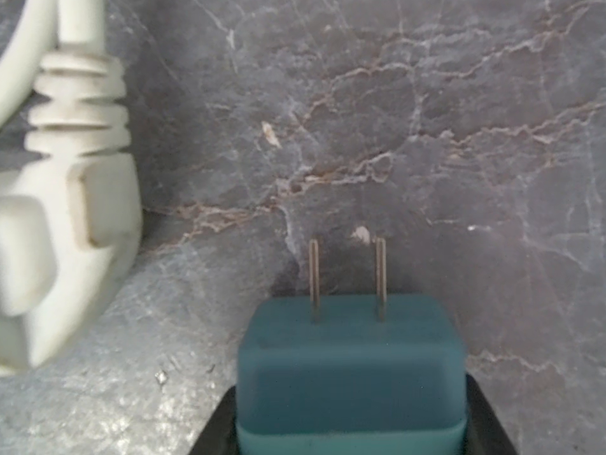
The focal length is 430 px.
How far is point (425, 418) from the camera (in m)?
0.073
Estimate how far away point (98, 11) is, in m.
0.076
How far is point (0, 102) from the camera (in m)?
0.089
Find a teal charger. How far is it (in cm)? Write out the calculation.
Position in the image: (348, 368)
Edges: (237, 406), (466, 406)
Apparent span = 466 - 237 = 229 px
True span ~ 4.0 cm
Distance from the camera = focal length * true span / apparent span = 430 * 4.0 / 229 = 7.5 cm
